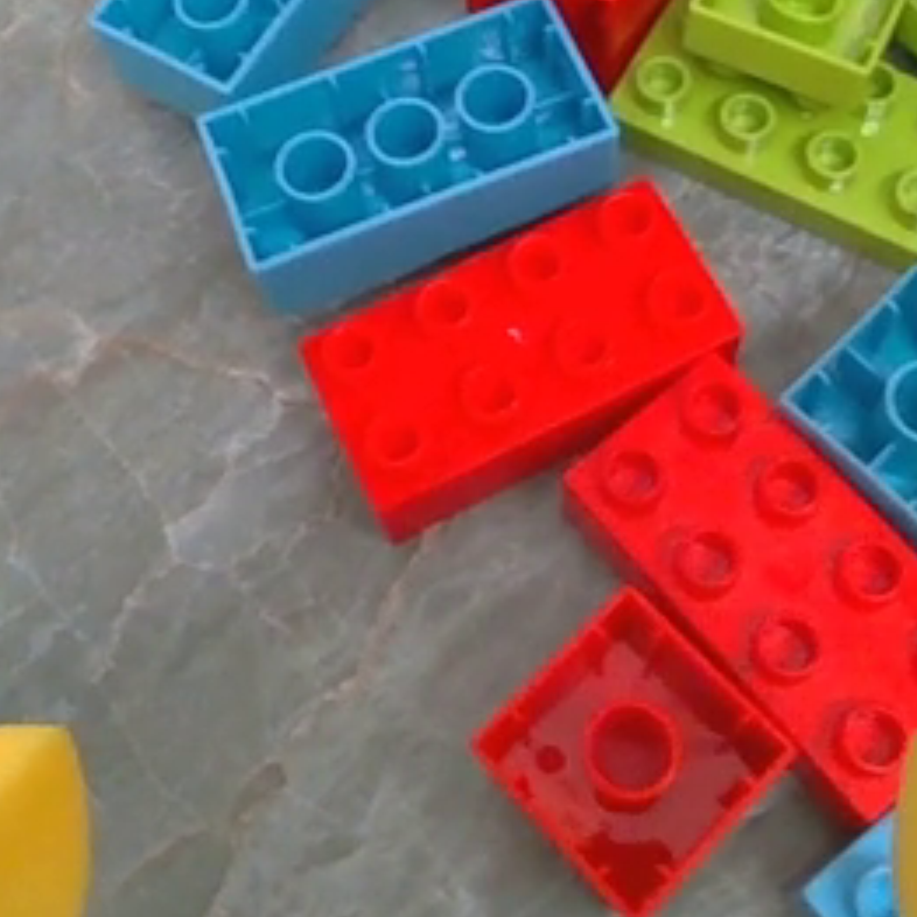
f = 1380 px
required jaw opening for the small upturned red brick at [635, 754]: 3.3 centimeters
